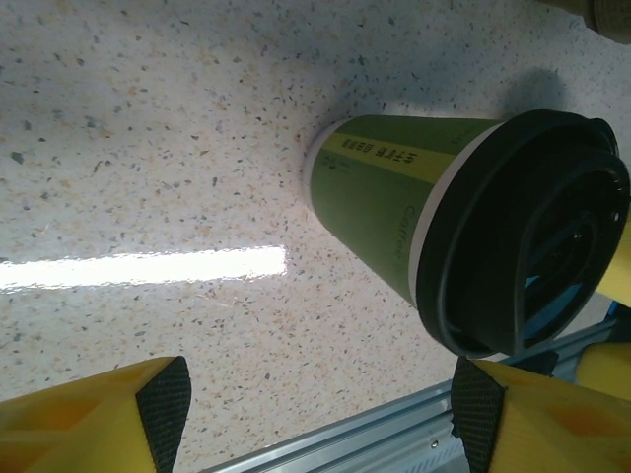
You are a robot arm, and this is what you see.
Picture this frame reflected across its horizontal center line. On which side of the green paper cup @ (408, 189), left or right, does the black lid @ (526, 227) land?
right
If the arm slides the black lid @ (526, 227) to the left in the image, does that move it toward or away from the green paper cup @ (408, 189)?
toward
